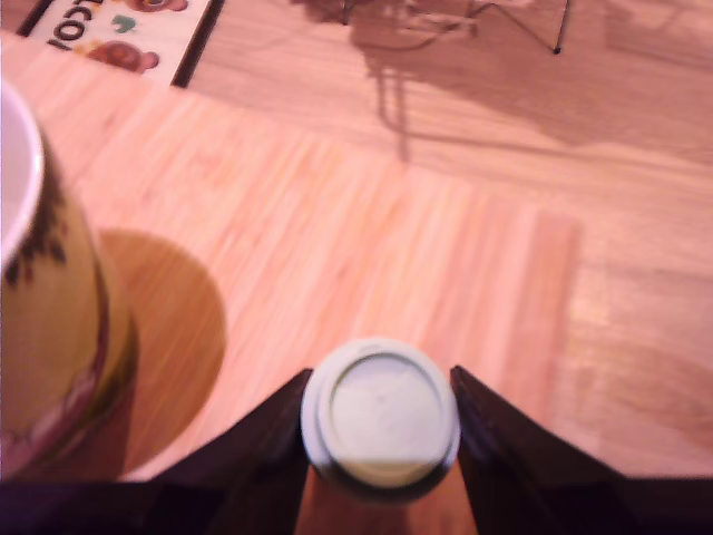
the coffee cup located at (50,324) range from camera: 4.0 in
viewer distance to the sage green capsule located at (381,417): 4.1 in
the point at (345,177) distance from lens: 7.8 in
